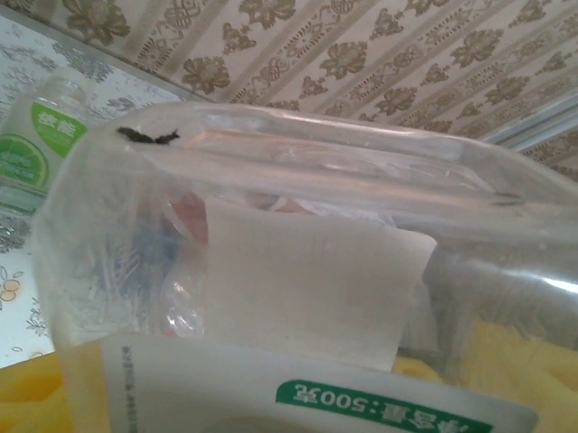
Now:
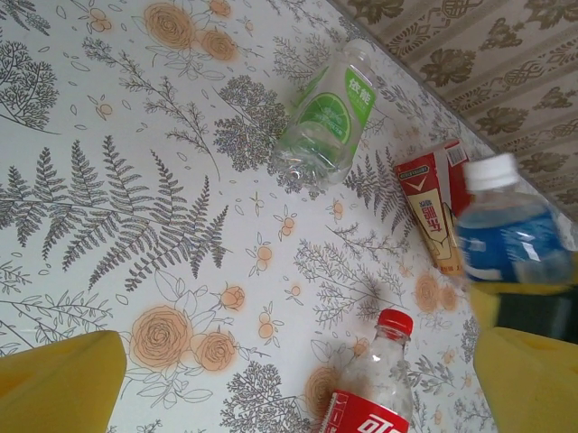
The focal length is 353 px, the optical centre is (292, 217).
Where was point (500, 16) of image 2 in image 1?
[224, 22]
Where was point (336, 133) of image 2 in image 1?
[23, 176]
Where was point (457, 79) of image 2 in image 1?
[221, 84]
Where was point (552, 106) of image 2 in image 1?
[314, 93]
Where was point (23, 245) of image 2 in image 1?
out of view
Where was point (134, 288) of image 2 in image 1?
out of view
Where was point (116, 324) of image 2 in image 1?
out of view
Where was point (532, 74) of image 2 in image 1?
[281, 69]
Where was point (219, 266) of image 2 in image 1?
out of view
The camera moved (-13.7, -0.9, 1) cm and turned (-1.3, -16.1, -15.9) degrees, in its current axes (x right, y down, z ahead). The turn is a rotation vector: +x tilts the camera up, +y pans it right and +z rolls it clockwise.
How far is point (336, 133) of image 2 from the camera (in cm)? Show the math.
Same point in image 1: (23, 176)
Lens distortion: small
Corrected for the turn = (23, 176) rotated by (1.3, 16.1, 15.9) degrees = (172, 125)
Disparity in x = 172 − 336 = -164 px
Pixels from centre = 172 − 292 = -120 px
Depth = (focal length × move right − pixels from centre × move ahead) / disparity = (353 × (-13.7) − (-120) × 1) / (-164) = (-4836.1 − (-120)) / (-164) = -4716.1 / (-164) = 28.8 cm
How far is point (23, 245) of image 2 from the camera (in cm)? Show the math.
Same point in image 1: out of view, so can't triangulate
Depth by eye ≈ 20.2 cm
